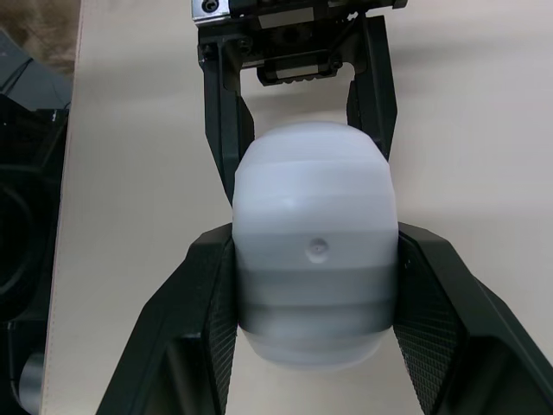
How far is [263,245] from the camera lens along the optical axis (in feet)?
0.251

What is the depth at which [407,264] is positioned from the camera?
2.99 inches

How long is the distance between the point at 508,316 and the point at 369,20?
0.378ft

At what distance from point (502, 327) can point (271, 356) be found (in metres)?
0.048

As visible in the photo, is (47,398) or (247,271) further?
(47,398)

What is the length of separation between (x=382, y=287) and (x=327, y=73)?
118mm

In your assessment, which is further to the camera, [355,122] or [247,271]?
[355,122]

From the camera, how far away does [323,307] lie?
7.6 centimetres

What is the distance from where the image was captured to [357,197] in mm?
76

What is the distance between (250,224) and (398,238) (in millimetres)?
36

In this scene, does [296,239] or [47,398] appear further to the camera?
[47,398]

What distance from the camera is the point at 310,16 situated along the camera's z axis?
0.125 metres

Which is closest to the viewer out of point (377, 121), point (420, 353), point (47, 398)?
point (420, 353)

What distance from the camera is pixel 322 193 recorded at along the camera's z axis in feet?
0.245

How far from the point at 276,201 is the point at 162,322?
3.3 centimetres

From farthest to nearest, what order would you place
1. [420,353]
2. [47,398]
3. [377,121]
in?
[47,398] > [377,121] > [420,353]

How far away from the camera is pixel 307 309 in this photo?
7.6cm

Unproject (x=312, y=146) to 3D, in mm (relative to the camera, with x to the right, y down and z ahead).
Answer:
(8, -15, 81)

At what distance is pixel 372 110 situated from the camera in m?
0.127

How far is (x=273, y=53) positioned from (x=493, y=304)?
0.130 meters

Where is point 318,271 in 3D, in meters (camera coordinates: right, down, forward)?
(0.009, 0.014, 0.075)

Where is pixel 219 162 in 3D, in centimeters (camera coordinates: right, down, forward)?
(-2.3, -1.8, 13.1)

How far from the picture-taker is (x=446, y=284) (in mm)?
63
